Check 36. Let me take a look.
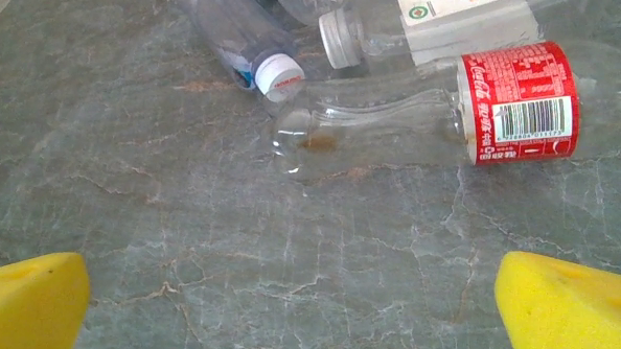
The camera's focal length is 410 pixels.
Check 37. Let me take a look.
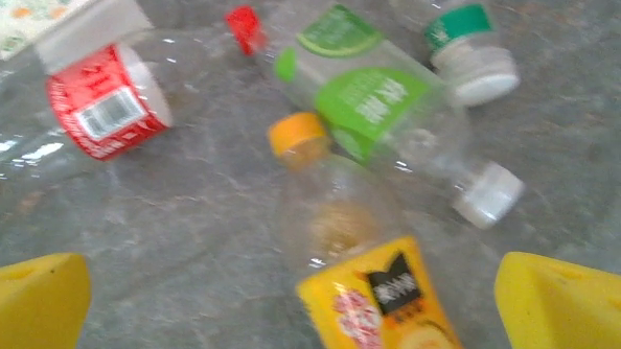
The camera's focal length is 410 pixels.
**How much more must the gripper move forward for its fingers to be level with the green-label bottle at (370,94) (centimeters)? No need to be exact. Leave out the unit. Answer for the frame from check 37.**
12

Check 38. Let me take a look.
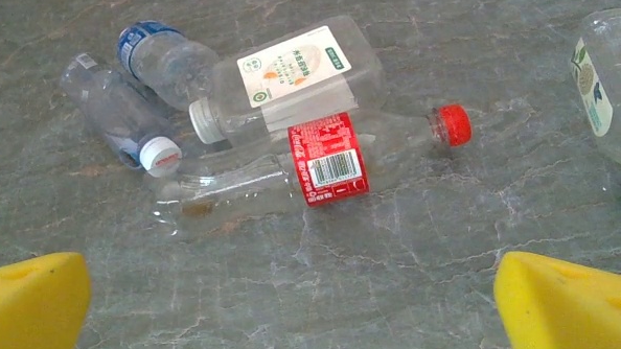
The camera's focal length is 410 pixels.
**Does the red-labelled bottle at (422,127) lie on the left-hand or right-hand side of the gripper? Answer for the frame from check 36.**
right

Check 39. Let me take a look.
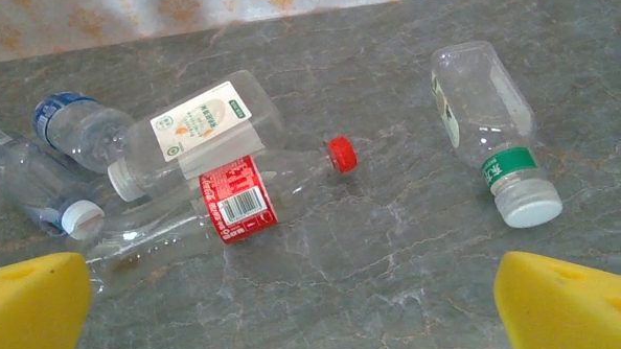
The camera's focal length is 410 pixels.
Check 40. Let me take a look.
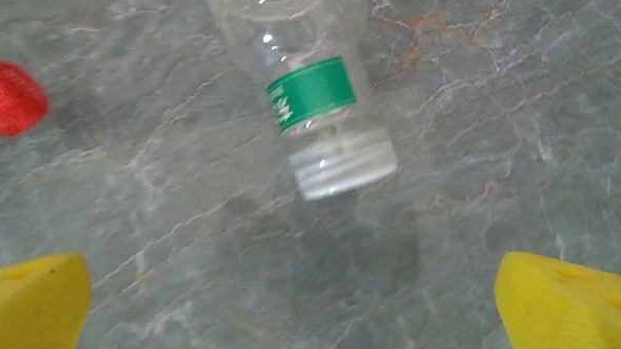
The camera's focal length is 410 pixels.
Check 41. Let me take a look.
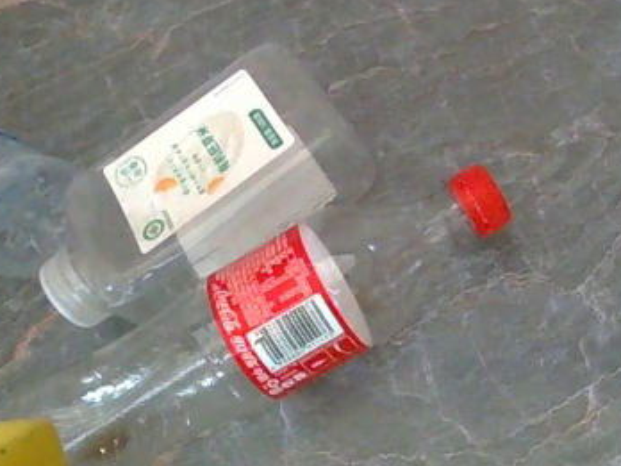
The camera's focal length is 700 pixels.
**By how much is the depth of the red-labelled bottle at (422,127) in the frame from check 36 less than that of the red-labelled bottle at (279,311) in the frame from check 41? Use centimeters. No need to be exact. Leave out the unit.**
5

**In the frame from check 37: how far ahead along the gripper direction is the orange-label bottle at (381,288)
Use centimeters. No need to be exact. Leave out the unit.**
5

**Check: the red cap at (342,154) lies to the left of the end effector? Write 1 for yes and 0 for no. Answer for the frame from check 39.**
0

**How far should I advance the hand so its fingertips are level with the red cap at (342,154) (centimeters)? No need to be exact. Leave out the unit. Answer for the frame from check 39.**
22

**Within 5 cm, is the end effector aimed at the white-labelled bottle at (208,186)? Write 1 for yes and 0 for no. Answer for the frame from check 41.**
0

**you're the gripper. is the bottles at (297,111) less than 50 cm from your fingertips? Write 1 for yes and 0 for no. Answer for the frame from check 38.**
1

